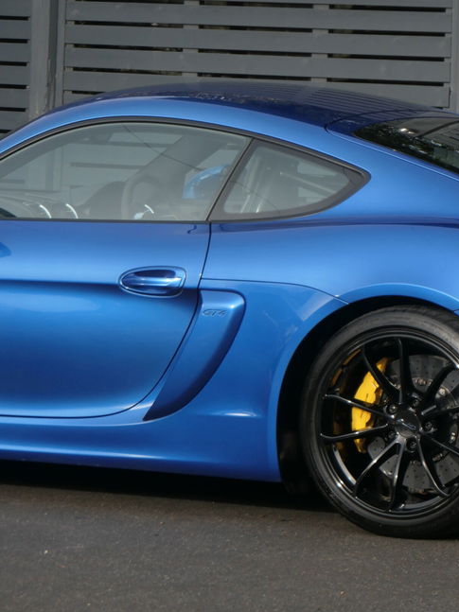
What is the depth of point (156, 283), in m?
14.876
